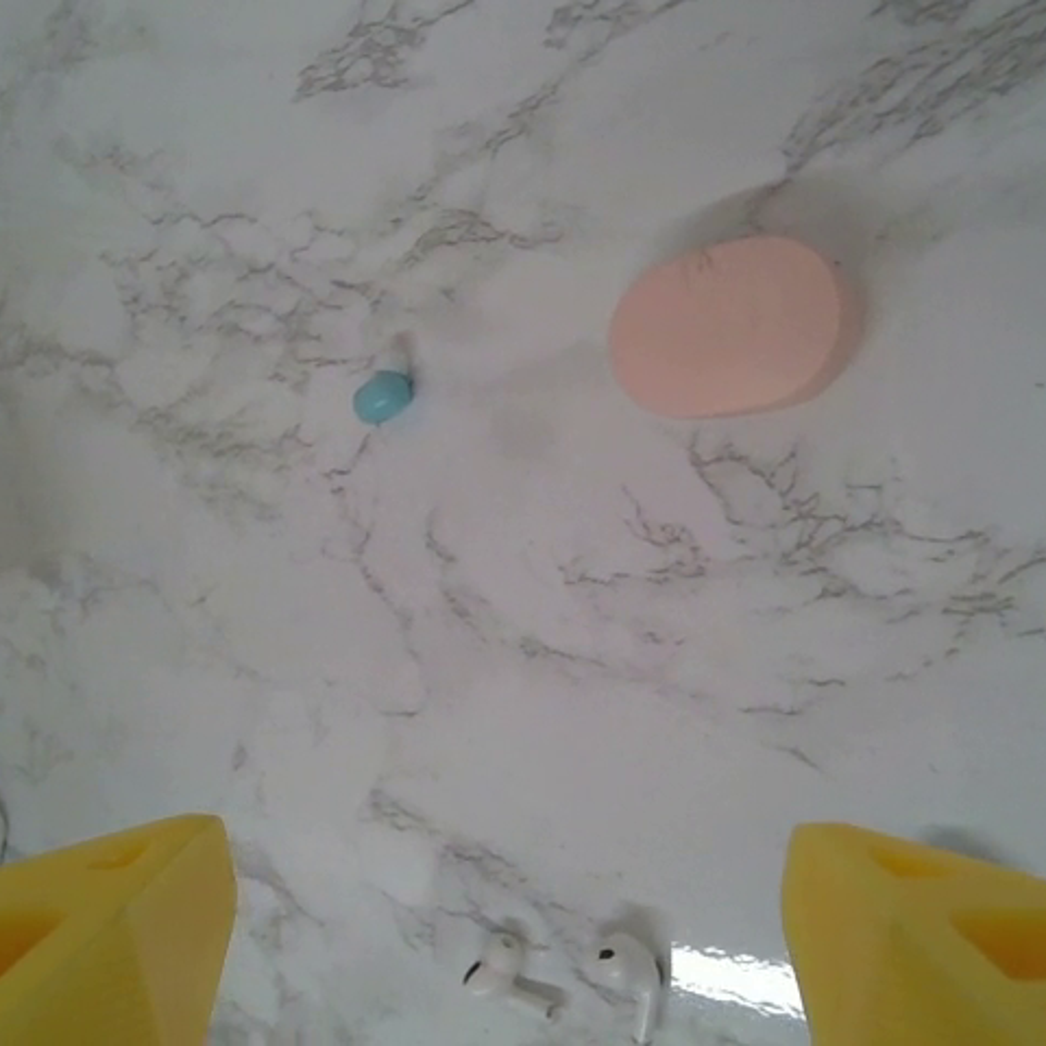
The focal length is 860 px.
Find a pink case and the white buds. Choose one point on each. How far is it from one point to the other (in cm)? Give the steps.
Pink case: at (735, 327), depth ≈ 20.1 cm
White buds: at (626, 975), depth ≈ 24.3 cm
Gap across the image ≈ 17.7 cm
Depth gap = 24.3 - 20.1 = 4.2 cm
Distance = √(gap across the image² + depth gap²) = √(17.7² + 4.2²) = 18.2 cm
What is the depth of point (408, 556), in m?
0.303
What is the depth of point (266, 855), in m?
0.363
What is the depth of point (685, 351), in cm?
21.0
